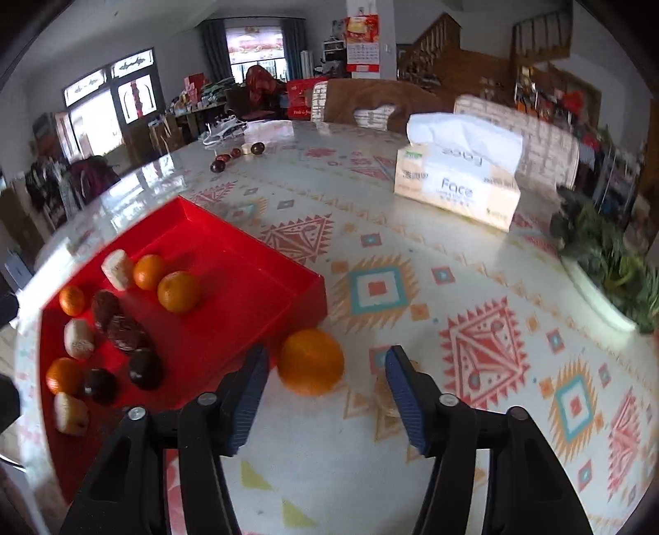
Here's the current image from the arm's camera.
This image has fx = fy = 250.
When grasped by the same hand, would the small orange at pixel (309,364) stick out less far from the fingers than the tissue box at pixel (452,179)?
yes
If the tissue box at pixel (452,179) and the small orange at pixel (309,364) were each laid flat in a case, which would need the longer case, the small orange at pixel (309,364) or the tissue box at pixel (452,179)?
the tissue box
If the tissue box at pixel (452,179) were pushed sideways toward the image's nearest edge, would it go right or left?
right
